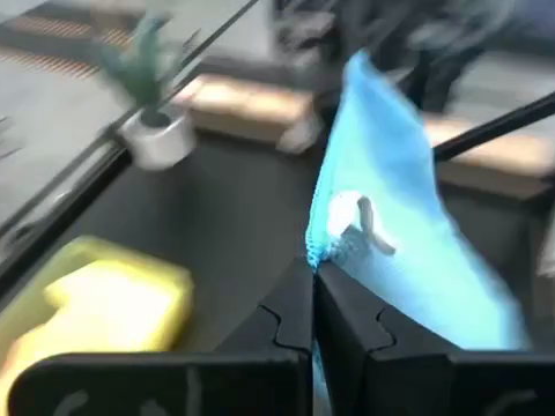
Question: Does the gap between the lens and the surface at 39,207 exceed 400 cm?
(A) Yes (B) No
Answer: (B) No

Question: what is distance between the surface at 83,205 and the surface at 416,42
(A) 239 cm (B) 117 cm (C) 28 cm (D) 57 cm
Answer: (D) 57 cm

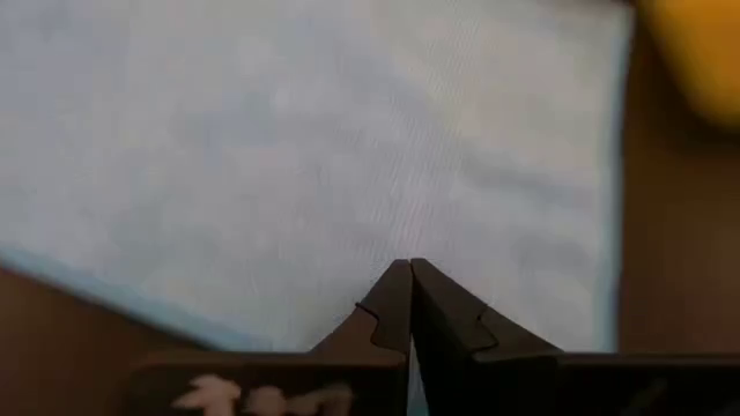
Question: Does the gap between the lens and the surface at 72,160 exceed 30 cm?
(A) Yes (B) No
Answer: (B) No

Question: what is distance between the surface at 72,160 and the surface at 355,136
(A) 11 cm (B) 5 cm (C) 2 cm
Answer: (A) 11 cm

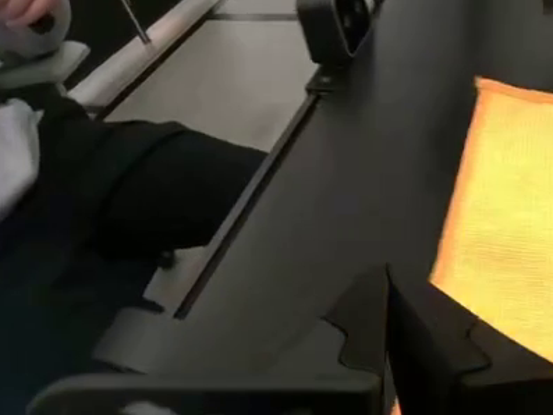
Question: Does the gap between the lens and the surface at 496,348 exceed 4.7 cm?
(A) No (B) Yes
Answer: (B) Yes

Question: what is distance between the surface at 276,201 and the surface at 137,190
(A) 79 cm (B) 19 cm (C) 160 cm (D) 39 cm
Answer: (D) 39 cm

